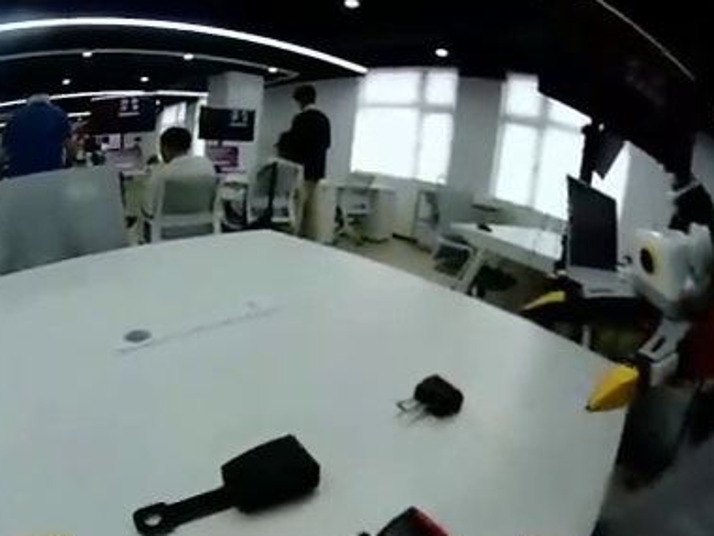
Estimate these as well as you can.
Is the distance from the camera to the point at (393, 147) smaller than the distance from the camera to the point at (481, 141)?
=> Nope.
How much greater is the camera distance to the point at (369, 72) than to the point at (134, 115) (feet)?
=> Around 6.5 feet.
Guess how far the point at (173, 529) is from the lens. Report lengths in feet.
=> Around 0.7 feet.
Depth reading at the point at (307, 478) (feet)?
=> Around 1.0 feet.
